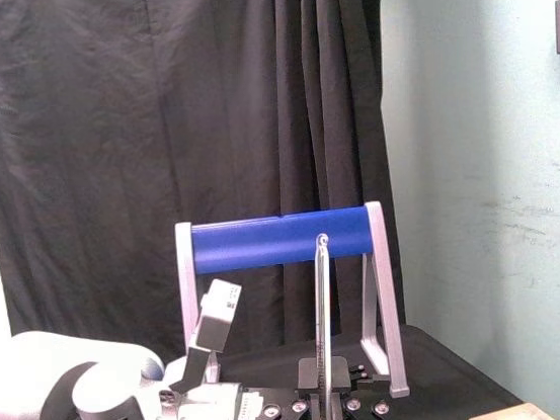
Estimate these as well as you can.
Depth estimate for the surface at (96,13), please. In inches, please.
49.7 inches
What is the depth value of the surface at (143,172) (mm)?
1280 millimeters
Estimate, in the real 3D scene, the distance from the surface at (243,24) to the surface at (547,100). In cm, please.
83.5 centimeters
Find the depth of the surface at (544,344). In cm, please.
80.4 centimeters
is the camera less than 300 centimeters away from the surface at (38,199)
yes
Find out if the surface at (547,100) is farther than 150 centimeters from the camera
no
